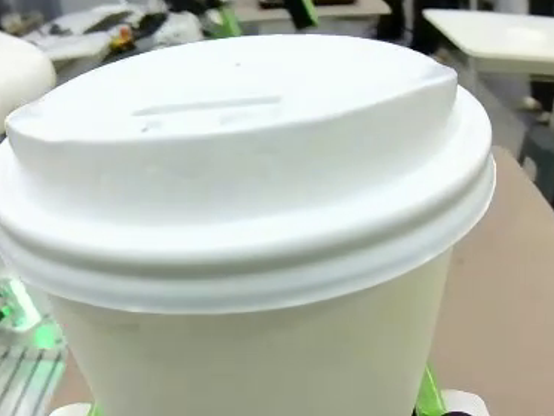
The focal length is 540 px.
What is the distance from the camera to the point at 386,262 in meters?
0.063

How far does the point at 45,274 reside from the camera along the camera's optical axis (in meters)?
0.066

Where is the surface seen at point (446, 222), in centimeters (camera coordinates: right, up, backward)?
(2.2, -0.2, -6.8)

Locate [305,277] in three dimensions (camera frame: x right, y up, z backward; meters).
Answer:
(0.003, -0.008, -0.060)

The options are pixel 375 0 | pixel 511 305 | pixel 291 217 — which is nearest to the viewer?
pixel 291 217

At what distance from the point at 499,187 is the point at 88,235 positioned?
78.6 cm

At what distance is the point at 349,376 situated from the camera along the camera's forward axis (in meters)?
0.076

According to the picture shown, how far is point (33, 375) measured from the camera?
2.218 feet

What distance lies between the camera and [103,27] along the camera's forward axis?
244.5cm

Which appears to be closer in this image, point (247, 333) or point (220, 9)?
point (247, 333)

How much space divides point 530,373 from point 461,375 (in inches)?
2.79

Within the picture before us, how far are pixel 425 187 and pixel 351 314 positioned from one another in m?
0.019

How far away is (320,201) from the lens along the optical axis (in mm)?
62

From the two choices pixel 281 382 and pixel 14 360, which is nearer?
pixel 281 382

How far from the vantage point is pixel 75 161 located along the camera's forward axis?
61 millimetres

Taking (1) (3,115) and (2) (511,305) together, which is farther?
(1) (3,115)

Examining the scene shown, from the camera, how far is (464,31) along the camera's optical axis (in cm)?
163.1

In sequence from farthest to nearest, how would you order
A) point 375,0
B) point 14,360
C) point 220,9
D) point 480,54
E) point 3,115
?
point 375,0, point 480,54, point 14,360, point 3,115, point 220,9

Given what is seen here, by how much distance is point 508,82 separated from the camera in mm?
3965

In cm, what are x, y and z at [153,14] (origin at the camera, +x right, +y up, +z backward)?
(-62.5, 100.6, -262.3)

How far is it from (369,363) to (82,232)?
45 millimetres
